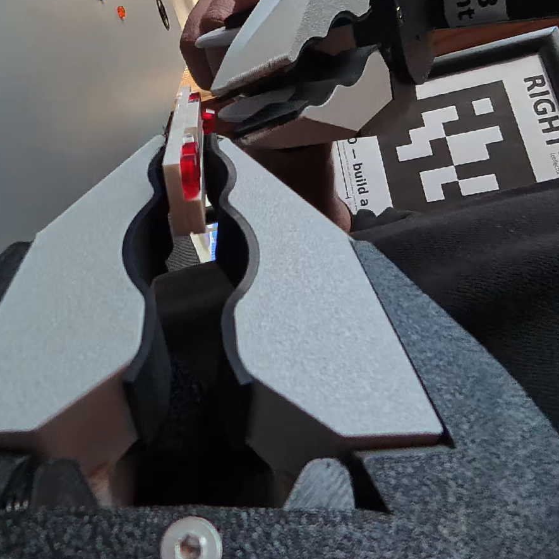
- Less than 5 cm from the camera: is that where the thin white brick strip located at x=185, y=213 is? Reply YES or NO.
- NO.
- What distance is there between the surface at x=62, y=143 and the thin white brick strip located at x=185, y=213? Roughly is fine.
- The Euclidean distance from the surface at x=62, y=143 to the thin white brick strip located at x=185, y=213 measures 0.13 m.
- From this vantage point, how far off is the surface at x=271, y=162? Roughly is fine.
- The camera is separated from the surface at x=271, y=162 by 0.30 m.
